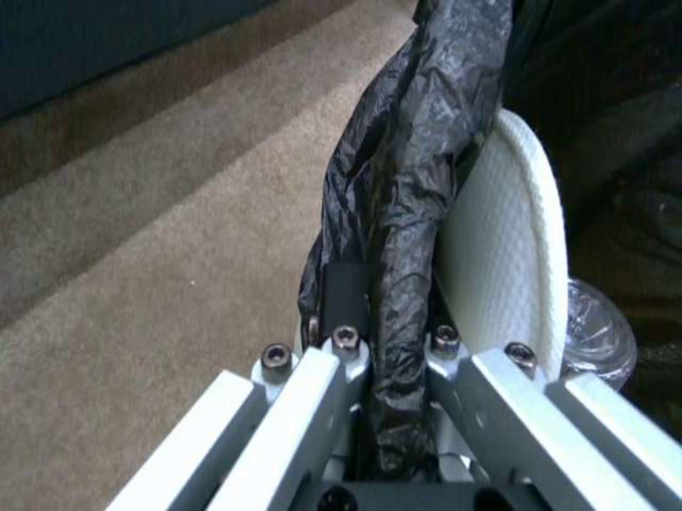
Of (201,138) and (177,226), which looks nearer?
(177,226)

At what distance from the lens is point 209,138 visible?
21.29 inches

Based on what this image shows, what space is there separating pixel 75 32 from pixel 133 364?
0.832 feet

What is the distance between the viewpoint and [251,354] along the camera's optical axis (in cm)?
42.4

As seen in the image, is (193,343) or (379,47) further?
(379,47)

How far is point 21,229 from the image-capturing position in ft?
1.37

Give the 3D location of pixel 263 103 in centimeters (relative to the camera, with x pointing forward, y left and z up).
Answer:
(60.0, 13.1, 19.4)

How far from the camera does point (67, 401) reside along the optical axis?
360 millimetres

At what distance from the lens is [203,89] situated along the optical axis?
1.897ft

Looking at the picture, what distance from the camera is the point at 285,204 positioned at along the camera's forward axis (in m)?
0.53

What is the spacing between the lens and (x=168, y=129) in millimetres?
527

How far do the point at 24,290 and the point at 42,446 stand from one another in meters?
0.14

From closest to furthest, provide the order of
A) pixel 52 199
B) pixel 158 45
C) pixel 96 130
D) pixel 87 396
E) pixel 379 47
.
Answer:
pixel 158 45, pixel 87 396, pixel 52 199, pixel 96 130, pixel 379 47

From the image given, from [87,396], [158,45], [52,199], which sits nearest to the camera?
[158,45]

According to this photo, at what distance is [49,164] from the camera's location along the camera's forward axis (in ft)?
1.50

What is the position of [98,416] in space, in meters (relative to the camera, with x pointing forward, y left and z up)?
(0.361, 0.252, -0.128)

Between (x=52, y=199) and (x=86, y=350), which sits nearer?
(x=86, y=350)

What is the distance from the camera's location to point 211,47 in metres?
0.62

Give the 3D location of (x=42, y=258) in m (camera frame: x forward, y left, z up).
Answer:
(0.411, 0.353, -0.004)

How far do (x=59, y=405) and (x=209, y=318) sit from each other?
160 millimetres

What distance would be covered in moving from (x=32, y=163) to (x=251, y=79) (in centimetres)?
32.8

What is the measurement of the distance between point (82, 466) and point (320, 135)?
464 mm

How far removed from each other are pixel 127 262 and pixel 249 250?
5.84 inches
